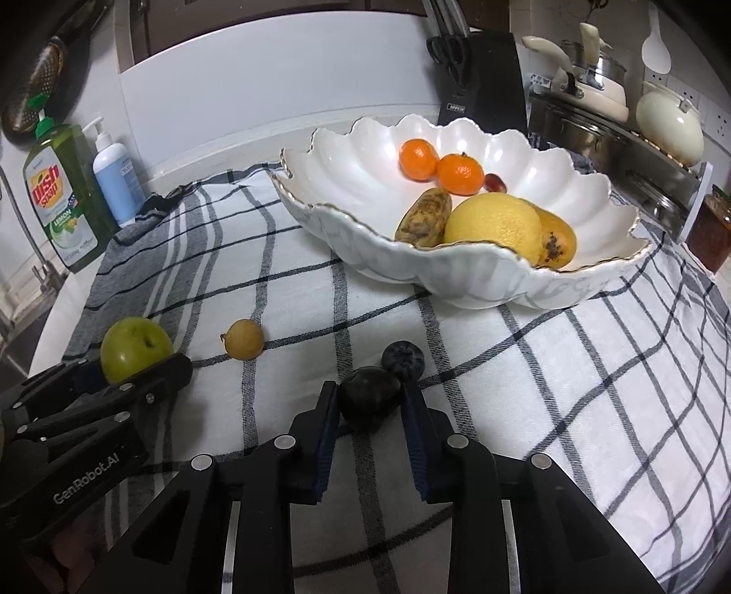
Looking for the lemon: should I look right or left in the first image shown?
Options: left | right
right
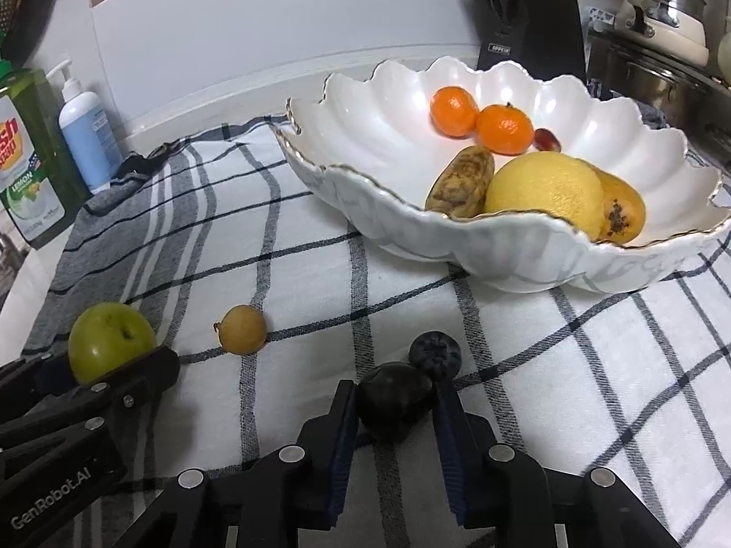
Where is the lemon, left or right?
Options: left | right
right
